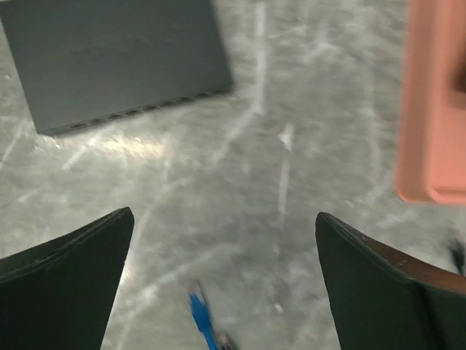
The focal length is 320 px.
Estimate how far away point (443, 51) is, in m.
0.30
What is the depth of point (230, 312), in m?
0.29
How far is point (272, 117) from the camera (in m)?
0.29
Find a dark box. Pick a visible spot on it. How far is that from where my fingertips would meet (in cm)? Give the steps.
Where the fingertips would meet: pixel (223, 218), depth ≈ 14.9 cm
Dark box: pixel (107, 50), depth ≈ 24.7 cm
Forward = object depth - fingertip depth = 24.7 - 14.9 = 9.8 cm
Right of the fingertips ≈ -9.4 cm
Down from the fingertips ≈ -11.8 cm
Distance = √(forward² + right² + down²) = √(9.8² + (-9.4)² + (-11.8)²) = 18.0 cm
